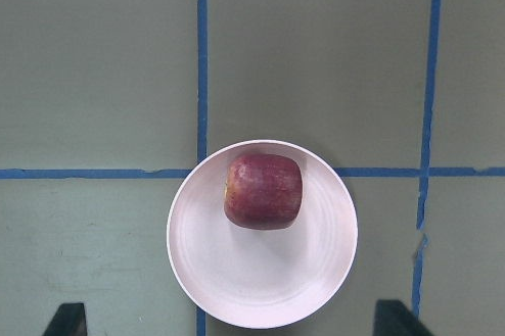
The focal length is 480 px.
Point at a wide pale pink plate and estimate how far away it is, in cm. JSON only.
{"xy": [259, 282], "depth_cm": 52.1}
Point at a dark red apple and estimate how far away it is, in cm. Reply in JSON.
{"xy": [265, 191], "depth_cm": 43.2}
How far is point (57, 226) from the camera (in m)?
0.514
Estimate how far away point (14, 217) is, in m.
0.511
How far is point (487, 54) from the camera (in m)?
0.501
